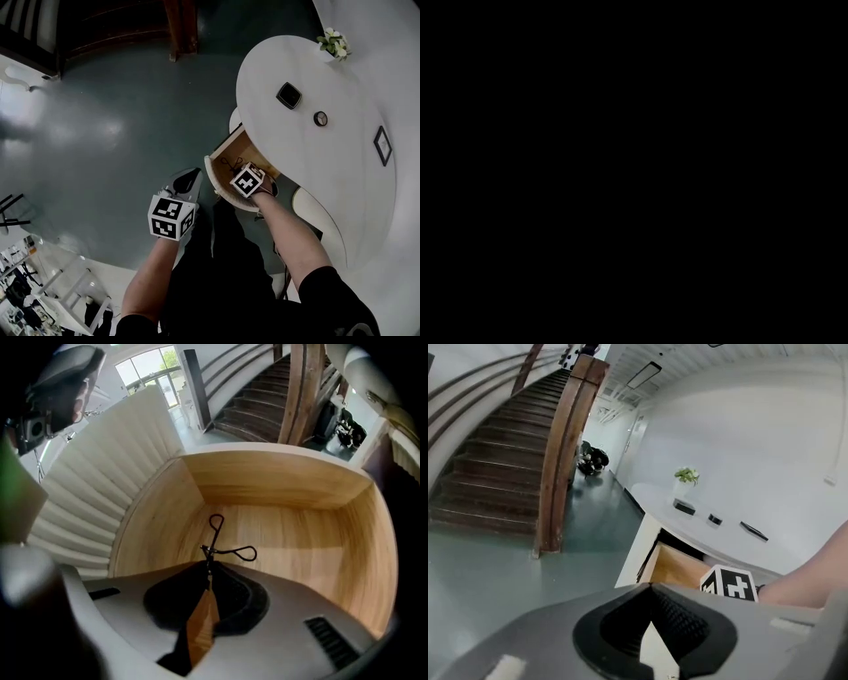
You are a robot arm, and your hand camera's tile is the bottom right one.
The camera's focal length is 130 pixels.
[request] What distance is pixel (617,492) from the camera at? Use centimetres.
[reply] Depth: 289.6 cm.
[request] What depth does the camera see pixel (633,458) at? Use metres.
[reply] It's 3.061 m away.
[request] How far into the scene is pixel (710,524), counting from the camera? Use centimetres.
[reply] Looks like 38.1 cm.
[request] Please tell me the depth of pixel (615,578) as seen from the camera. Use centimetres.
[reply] I'd say 98.5 cm.
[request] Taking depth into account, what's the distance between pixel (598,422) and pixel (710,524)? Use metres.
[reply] ~5.892 m
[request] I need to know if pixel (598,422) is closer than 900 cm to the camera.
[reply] yes
